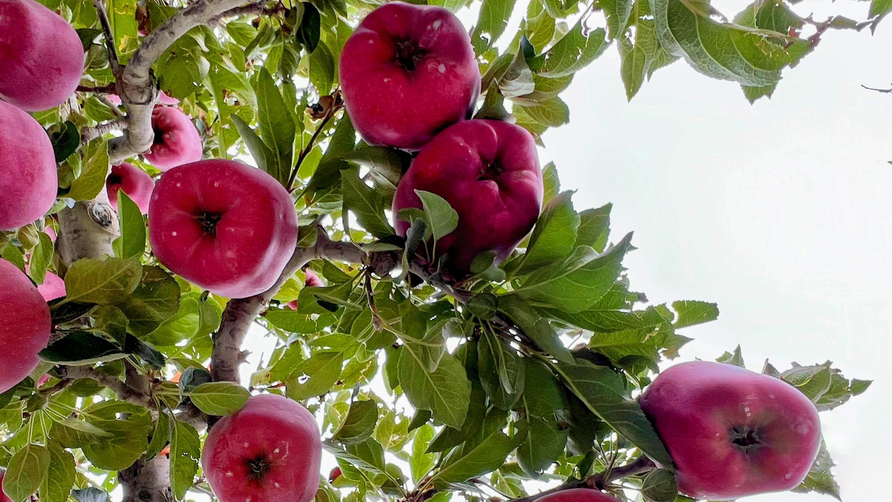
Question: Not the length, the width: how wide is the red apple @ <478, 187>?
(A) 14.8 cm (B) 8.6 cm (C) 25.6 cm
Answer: B

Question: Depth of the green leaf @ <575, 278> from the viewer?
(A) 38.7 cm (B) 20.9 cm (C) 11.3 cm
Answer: A

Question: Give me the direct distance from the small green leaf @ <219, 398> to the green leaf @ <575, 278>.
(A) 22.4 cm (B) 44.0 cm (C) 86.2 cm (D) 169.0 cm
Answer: A

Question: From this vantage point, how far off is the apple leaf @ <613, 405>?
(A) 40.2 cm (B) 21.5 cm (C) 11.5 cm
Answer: A

